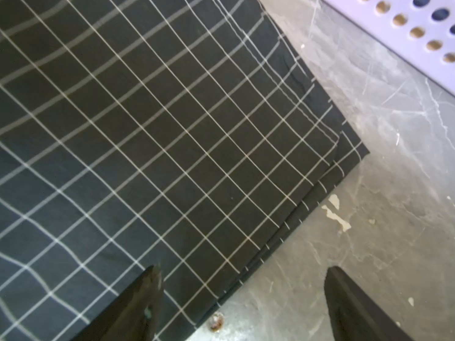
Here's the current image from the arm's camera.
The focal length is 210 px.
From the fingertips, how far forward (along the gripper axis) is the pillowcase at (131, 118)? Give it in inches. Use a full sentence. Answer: The along-axis distance from the fingertips to the pillowcase at (131, 118) works out to 2 inches.
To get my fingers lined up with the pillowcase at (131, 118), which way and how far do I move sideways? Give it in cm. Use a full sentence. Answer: To line the gripper up with the pillowcase at (131, 118), it needs to move 7 centimetres left.
